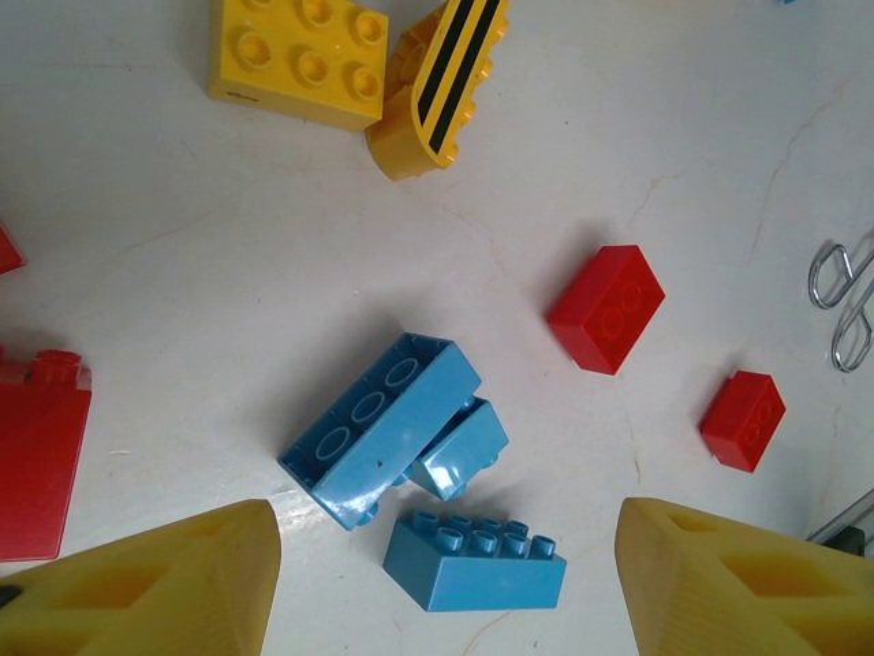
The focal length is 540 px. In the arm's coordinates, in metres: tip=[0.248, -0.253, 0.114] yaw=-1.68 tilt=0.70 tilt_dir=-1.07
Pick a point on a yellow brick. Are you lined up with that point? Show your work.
Yellow brick: at (295, 58)
Going straight down, the gripper lands at: (274, 420)
Error right in the picture ≈ 0.002 m
Error up in the picture ≈ 0.107 m
Picture right, in the arm's axes = (cos(yaw), sin(yaw)) = (cos(-1.68), sin(-1.68)) = (-0.109, -0.994)
Picture up, in the arm's axes = (-sin(yaw), cos(yaw)) = (0.994, -0.109)
Move = error right × picture right + error up × picture up = 0.002 × (-0.109, -0.994) + 0.107 × (0.994, -0.109) = (0.106, -0.014) m
New position = tip + move = (0.248, -0.253) + (0.106, -0.014) = (0.354, -0.267) m
Distance to move = √(0.106² + (-0.014)²) = 0.107 m
Lined up (within 0.02 m)? 0.107 ≥ 0.02, so no
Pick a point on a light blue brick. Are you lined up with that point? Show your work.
Light blue brick: at (469, 444)
Going straight down, the gripper lands at: (274, 420)
Error right in the picture ≈ 0.054 m
Error up in the picture ≈ -0.010 m
Picture right, in the arm's axes = (cos(yaw), sin(yaw)) = (cos(-1.68), sin(-1.68)) = (-0.109, -0.994)
Picture up, in the arm's axes = (-sin(yaw), cos(yaw)) = (0.994, -0.109)
Move = error right × picture right + error up × picture up = 0.054 × (-0.109, -0.994) + (-0.010) × (0.994, -0.109) = (-0.016, -0.053) m
New position = tip + move = (0.248, -0.253) + (-0.016, -0.053) = (0.232, -0.306) m
Distance to move = √((-0.016)² + (-0.053)²) = 0.055 m
Lined up (within 0.02 m)? 0.055 ≥ 0.02, so no
